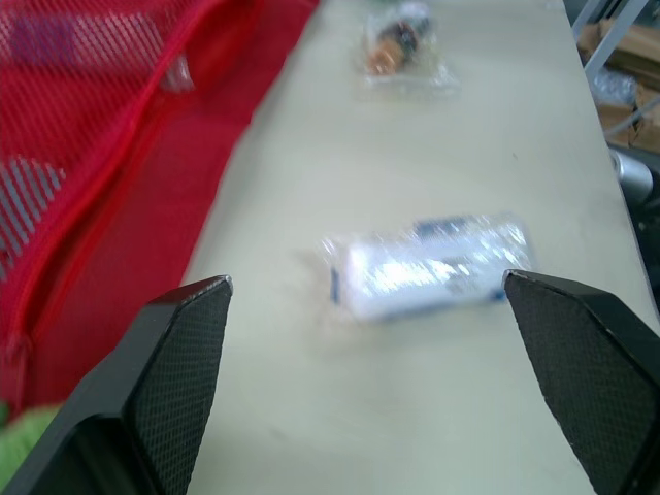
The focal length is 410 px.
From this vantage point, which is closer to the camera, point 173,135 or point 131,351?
point 131,351

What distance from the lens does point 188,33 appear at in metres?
0.21

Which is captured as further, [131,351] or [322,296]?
[322,296]

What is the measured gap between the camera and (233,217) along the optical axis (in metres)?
0.18

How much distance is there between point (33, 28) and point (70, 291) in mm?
150

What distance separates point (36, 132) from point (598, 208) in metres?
0.27

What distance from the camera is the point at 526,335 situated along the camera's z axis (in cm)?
9.4

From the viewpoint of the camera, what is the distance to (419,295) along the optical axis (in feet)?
0.53

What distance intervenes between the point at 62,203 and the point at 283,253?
8.6 centimetres

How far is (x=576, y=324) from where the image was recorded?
74mm

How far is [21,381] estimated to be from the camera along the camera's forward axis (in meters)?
0.12

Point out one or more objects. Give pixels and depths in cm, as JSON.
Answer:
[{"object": "wrapped white roll", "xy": [428, 270], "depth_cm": 16.2}]

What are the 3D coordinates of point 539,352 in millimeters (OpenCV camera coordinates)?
(45, 23, 87)

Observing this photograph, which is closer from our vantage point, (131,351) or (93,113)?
(131,351)

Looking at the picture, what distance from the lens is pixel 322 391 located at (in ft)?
0.47

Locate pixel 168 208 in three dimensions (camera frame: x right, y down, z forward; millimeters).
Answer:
(-69, -16, 171)

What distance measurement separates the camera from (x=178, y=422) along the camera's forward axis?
0.225 feet

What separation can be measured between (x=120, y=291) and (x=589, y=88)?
0.30 m
